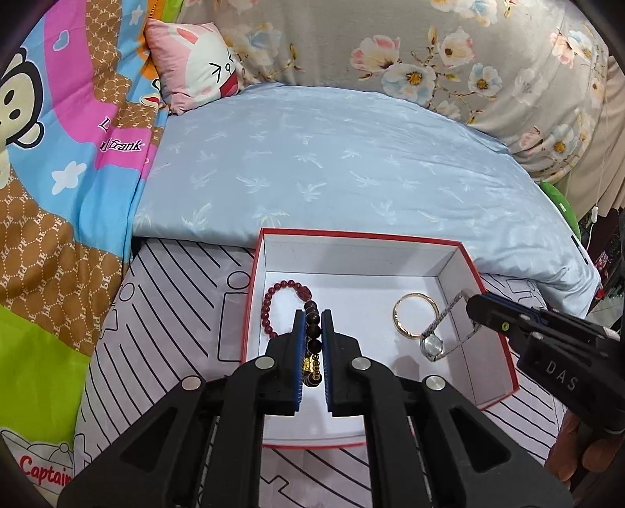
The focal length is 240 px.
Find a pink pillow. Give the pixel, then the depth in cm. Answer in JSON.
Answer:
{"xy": [195, 67], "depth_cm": 47.7}

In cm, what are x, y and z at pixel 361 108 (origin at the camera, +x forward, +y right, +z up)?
(68.5, 16.4, 48.6)

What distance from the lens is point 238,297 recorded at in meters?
0.238

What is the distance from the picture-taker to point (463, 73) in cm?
60.7

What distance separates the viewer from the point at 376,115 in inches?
25.95

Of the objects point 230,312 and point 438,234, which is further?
point 438,234

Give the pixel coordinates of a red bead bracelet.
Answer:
[274,301]

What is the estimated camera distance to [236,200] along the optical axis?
0.938ft

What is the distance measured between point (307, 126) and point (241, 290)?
420 mm

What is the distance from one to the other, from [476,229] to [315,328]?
0.335 m

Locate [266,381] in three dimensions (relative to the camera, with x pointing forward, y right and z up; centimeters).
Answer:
(7.2, -1.6, -4.3)

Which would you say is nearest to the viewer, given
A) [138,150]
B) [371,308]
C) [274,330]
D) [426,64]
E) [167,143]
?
[274,330]

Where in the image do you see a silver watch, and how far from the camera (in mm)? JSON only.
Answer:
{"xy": [434, 344], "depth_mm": 222}

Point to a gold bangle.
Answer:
(416, 317)

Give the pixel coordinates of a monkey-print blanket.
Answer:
(59, 176)

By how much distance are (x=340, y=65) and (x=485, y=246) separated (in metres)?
0.823

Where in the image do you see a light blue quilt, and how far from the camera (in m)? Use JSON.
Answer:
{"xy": [332, 168], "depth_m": 0.369}

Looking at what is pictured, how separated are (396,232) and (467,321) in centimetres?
14.0

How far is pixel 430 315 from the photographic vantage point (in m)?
0.247

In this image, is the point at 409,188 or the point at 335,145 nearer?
the point at 409,188

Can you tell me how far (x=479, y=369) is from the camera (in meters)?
0.184

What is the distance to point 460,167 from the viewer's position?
49.6 cm

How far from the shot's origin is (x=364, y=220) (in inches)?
11.59
